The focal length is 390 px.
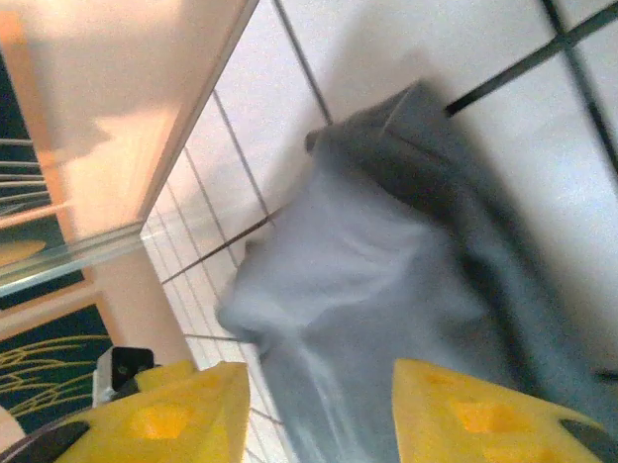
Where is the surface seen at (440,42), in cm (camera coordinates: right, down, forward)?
(4.3, -6.3, 12.9)

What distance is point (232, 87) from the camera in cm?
25.0

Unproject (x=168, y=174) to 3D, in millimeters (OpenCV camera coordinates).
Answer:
(-153, -62, 427)

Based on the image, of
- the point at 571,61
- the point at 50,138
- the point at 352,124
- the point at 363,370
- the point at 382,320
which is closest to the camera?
the point at 571,61

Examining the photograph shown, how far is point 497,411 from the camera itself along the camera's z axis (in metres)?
0.069

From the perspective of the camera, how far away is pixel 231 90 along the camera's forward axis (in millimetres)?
252

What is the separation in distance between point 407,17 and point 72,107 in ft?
0.752

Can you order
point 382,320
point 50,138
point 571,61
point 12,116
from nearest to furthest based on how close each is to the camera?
1. point 571,61
2. point 382,320
3. point 12,116
4. point 50,138

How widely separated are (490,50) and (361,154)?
5.7cm

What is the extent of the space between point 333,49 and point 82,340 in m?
0.706

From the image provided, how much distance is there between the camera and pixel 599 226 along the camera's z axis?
11.0cm

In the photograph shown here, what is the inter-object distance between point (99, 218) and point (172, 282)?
14.3cm

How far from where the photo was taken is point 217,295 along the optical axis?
1.446ft

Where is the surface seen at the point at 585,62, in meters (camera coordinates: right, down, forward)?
(0.071, -0.044, 0.100)

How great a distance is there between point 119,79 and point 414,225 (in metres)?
0.211

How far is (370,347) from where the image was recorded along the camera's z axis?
206 millimetres

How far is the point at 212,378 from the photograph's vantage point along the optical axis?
8.0 cm

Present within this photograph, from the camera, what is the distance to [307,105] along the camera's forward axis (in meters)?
0.196

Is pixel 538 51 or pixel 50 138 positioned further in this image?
pixel 50 138

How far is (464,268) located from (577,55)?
74mm

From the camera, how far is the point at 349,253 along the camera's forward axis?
0.183 metres

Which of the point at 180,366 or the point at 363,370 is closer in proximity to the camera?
the point at 363,370

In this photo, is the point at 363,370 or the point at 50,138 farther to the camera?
the point at 50,138
